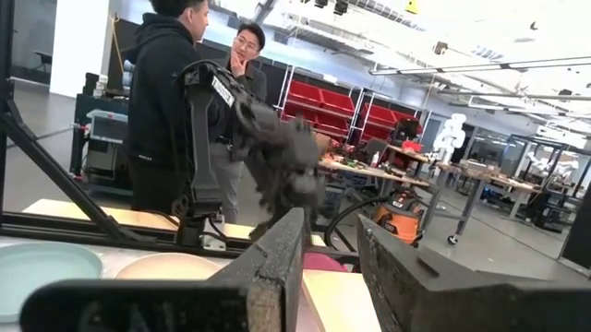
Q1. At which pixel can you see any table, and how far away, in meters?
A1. (325, 297), 0.39 meters

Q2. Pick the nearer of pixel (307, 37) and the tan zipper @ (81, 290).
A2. This photo doesn't show any tan zipper.

